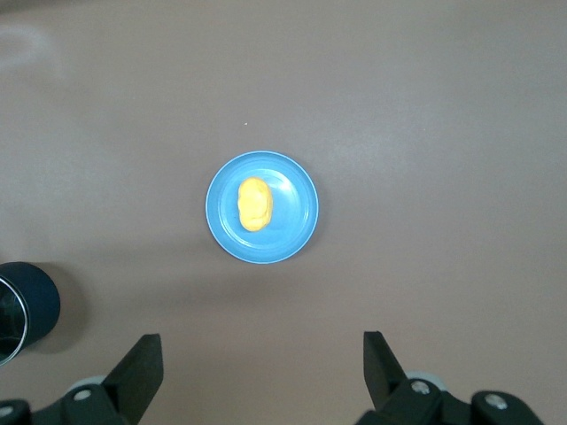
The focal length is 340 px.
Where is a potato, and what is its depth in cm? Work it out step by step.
Pixel: (256, 204)
Edges: (255, 177), (255, 231)
Apparent span = 231 − 177 = 54 px
Actual span ≈ 9.1 cm
Depth = focal length × actual span ÷ apparent span = 340 × 9.1 ÷ 54 = 57.3 cm
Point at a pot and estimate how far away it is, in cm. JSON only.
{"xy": [31, 305], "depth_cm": 57.0}
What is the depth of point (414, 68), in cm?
59.4
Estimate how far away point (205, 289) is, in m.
0.639
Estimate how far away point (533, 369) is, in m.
0.626
